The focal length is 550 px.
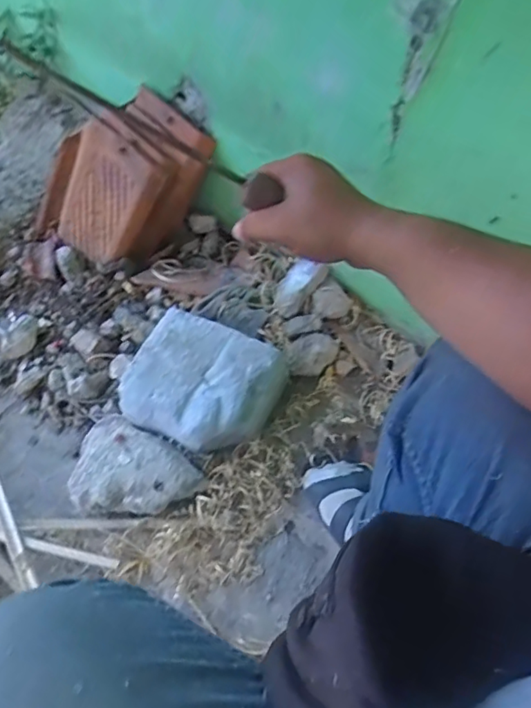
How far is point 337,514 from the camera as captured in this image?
76.2 centimetres

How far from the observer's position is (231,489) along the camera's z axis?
2.680 ft

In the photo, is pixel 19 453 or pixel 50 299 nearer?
pixel 19 453

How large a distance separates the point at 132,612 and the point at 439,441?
0.257 m

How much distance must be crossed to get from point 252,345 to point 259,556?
311 mm

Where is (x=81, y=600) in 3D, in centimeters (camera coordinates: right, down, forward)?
(-12.4, 16.6, 37.1)

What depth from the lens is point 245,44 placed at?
30.70 inches

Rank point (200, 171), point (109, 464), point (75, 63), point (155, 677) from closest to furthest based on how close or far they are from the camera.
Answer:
point (155, 677) < point (109, 464) < point (200, 171) < point (75, 63)

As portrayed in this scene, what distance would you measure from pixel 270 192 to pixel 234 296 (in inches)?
21.45

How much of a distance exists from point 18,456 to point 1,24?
90.9 centimetres

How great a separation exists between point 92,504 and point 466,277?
632 mm

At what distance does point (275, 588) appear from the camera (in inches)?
29.58

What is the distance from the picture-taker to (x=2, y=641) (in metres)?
0.328

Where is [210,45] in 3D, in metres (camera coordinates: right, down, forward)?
(-0.083, -0.464, 0.828)

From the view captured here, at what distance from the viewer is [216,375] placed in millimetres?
841

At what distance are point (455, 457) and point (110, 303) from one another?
2.449ft

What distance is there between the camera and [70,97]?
1170 millimetres

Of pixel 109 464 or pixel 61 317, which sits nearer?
pixel 109 464

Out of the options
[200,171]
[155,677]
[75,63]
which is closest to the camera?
[155,677]

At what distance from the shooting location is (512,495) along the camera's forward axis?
383 millimetres

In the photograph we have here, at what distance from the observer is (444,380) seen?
422 mm

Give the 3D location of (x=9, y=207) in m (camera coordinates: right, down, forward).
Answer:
(-0.512, -0.292, 1.098)
